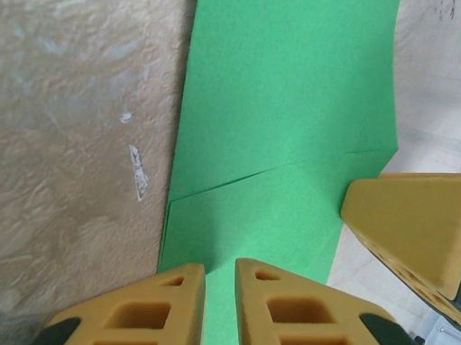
Along the tool axis, the thin bright green paper sheet at (287, 114) sits beyond the tool tip by 24 millimetres.
To point right at the thin bright green paper sheet at (287, 114), I need to shift 20 millimetres to the right and 36 millimetres up.
